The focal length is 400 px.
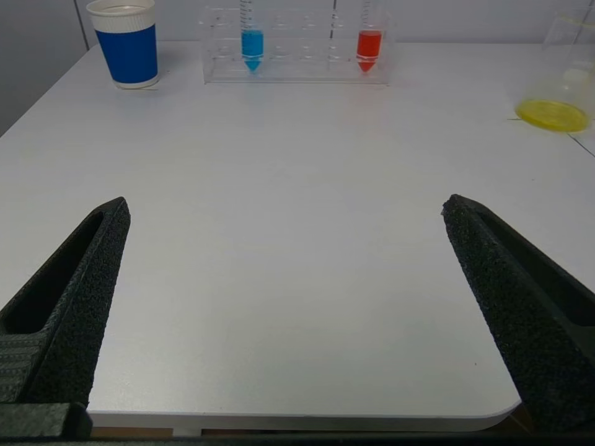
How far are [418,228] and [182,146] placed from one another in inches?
9.29

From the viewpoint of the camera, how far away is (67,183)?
33.8 cm

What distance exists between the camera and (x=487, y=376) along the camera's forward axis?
231 mm

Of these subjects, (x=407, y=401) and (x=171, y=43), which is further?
(x=171, y=43)

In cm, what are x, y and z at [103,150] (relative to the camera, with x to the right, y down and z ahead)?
(-19.3, -7.2, 38.0)

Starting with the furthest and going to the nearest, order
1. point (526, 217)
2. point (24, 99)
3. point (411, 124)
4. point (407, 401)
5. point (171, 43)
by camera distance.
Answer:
point (24, 99)
point (171, 43)
point (411, 124)
point (526, 217)
point (407, 401)

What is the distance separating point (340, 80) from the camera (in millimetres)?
530

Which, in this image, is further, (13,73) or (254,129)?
(13,73)

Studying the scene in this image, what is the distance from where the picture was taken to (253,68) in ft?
1.690

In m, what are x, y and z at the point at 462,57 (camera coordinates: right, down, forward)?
(0.240, -0.244, 0.608)

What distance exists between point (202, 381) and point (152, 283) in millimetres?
81

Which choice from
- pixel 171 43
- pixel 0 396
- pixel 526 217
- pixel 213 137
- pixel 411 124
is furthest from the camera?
pixel 171 43

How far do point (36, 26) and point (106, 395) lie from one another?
0.685m

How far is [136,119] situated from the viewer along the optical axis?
0.428 metres

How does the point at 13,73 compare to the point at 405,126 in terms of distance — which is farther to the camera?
the point at 13,73

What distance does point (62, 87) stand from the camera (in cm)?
48.5

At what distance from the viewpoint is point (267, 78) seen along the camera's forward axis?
524mm

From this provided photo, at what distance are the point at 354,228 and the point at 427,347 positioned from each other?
106 mm

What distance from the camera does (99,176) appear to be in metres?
0.349

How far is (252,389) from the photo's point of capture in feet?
0.707

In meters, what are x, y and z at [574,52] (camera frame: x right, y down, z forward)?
(0.284, -0.176, 0.436)

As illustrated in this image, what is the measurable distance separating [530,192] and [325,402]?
0.879 ft

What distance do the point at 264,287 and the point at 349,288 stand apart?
56mm
